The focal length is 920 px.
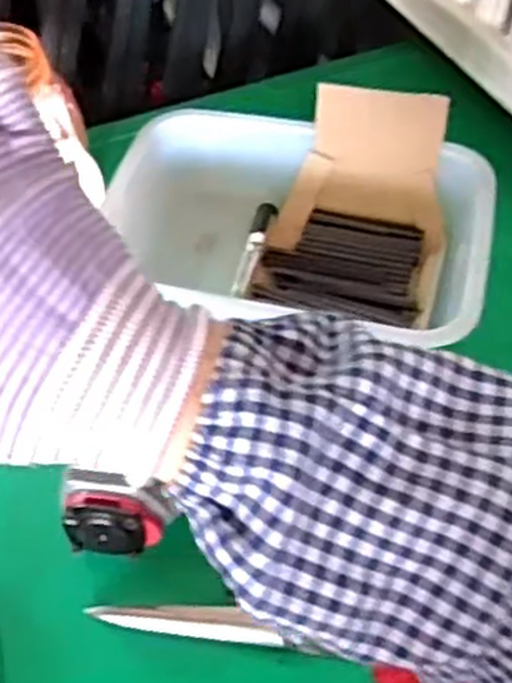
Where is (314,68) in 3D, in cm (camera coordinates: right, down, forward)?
(5.8, -27.1, 90.4)

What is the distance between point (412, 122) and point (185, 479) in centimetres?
48.8

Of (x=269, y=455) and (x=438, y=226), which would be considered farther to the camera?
(x=438, y=226)

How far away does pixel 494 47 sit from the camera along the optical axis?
0.759 meters

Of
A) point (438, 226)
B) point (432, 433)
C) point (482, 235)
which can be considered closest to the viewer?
point (432, 433)

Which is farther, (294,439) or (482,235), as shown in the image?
(482,235)

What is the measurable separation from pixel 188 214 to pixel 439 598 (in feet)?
1.673

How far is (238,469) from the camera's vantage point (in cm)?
28.1

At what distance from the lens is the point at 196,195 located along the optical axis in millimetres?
767

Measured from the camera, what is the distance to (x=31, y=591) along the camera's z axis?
561 mm

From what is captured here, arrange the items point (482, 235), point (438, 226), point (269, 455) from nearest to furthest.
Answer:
point (269, 455) → point (482, 235) → point (438, 226)

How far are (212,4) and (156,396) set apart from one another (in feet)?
2.086

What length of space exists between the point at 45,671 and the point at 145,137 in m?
0.411

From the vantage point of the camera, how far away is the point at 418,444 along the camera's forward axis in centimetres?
30.3

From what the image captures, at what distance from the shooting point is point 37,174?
0.281m

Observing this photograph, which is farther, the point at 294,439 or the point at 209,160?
the point at 209,160

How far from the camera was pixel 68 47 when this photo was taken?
2.611ft

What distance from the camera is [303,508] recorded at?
0.965 ft

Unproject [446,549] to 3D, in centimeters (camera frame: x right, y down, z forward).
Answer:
(6.0, 6.6, 29.6)

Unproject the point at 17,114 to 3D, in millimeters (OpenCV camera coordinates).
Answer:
(-77, -73, 290)

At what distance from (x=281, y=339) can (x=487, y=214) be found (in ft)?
1.351

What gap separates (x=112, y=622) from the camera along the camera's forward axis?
550 mm
